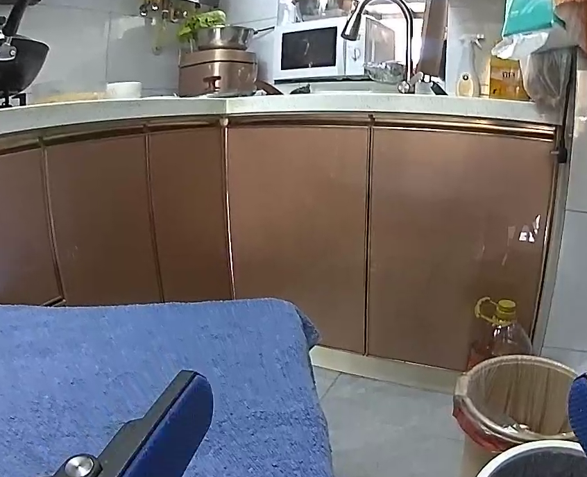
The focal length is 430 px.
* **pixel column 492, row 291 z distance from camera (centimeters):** 95.9
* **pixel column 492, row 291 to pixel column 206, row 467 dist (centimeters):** 84.9
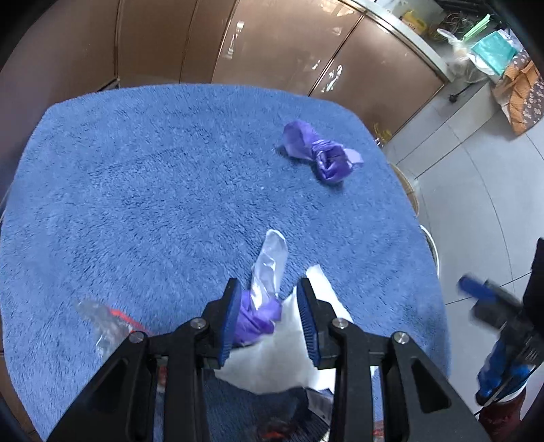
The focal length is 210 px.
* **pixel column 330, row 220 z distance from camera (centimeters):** 21.9
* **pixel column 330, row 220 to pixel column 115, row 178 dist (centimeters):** 22.2
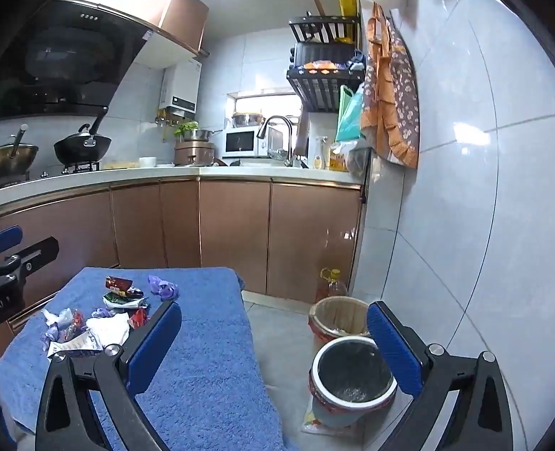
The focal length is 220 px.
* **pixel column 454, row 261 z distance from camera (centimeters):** 32.7
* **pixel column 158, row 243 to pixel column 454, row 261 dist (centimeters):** 112.8
